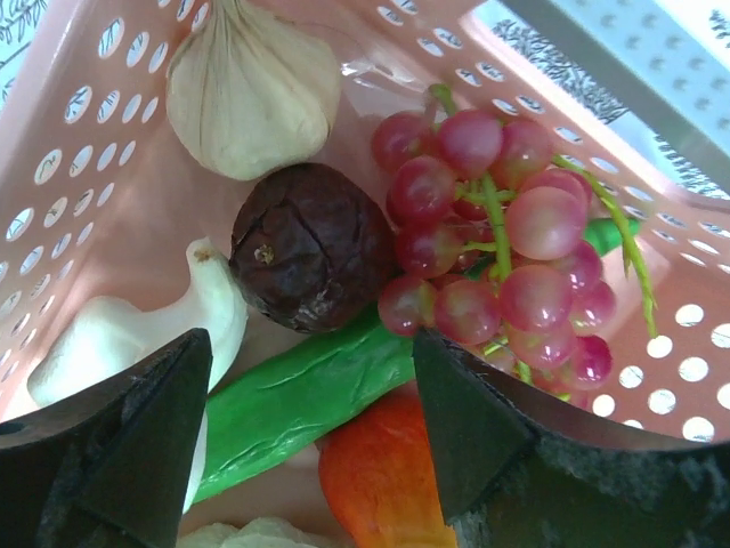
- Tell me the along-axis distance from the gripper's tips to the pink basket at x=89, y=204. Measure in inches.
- 1.1 in
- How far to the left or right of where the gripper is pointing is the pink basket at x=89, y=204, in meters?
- Left: 0.065 m
